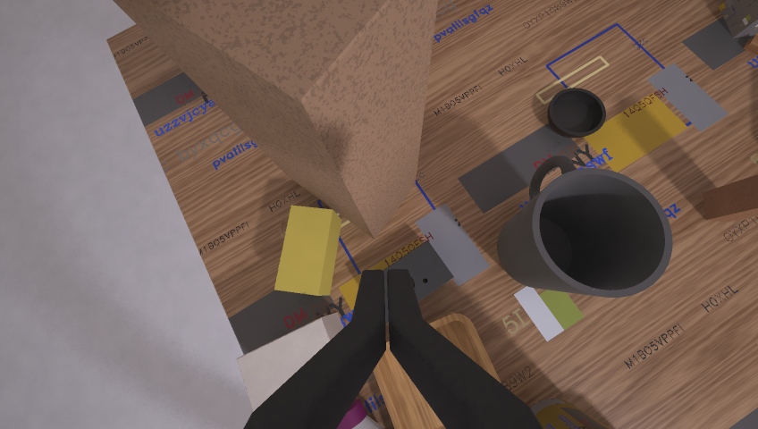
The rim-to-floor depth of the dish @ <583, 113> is 0.011 m.
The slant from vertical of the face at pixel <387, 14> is 0 degrees.
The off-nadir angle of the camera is 15 degrees.
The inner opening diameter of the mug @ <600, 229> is 0.085 m.
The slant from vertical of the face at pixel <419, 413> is 90 degrees.
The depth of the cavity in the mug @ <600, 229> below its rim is 0.107 m.
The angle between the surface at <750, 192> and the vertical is 0 degrees.
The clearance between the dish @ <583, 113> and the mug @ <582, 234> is 0.078 m.
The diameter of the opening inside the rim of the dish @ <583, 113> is 0.053 m.
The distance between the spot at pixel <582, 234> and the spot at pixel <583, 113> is 0.152 m.
